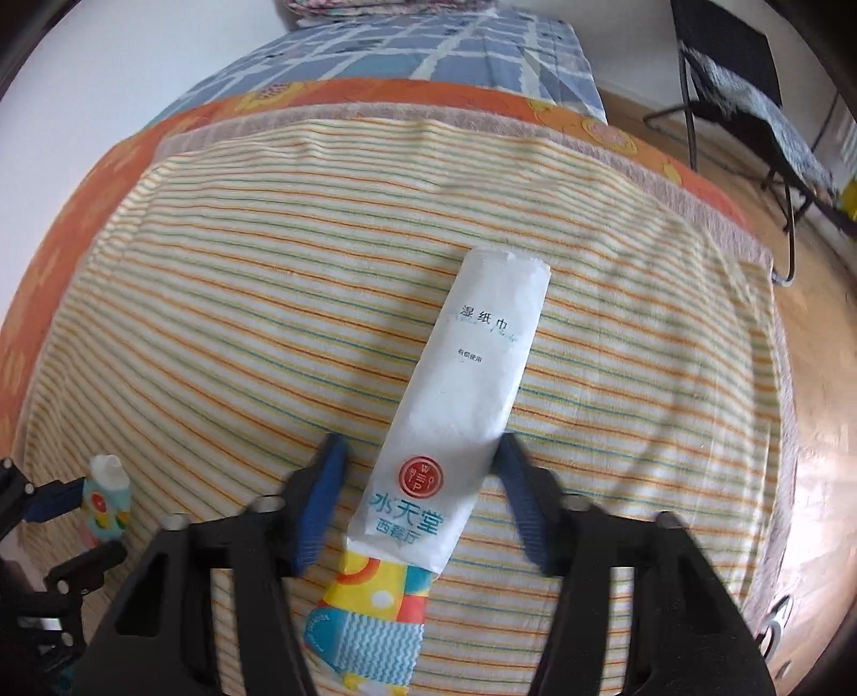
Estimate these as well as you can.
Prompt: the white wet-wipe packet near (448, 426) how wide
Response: 39 mm

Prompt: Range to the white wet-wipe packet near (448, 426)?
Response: 113 mm

